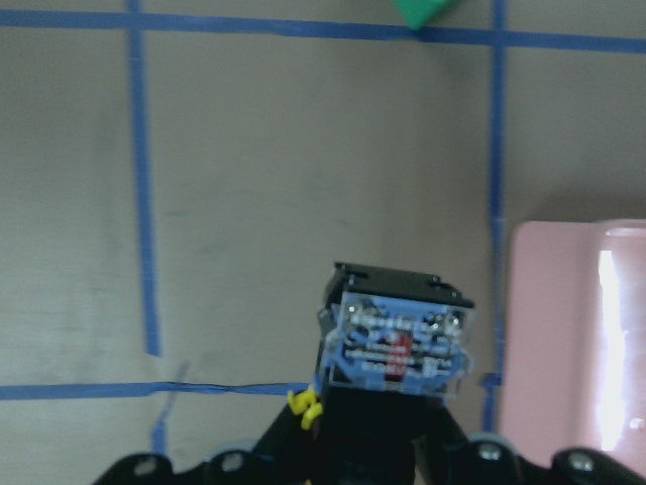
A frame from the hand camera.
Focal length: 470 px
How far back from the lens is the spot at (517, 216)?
It's about 13.0 inches away.
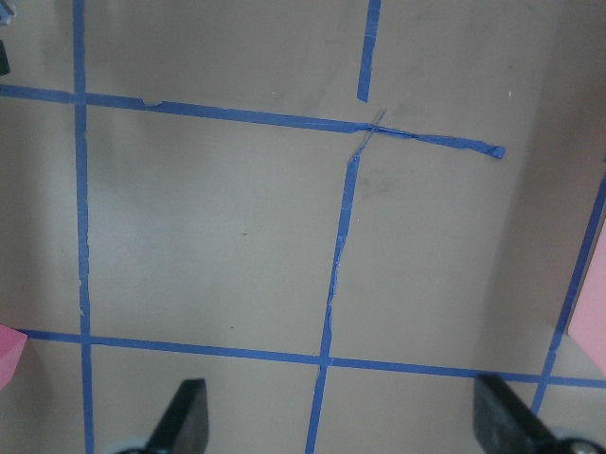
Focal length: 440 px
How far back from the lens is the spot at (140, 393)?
It's about 18.5 inches away.
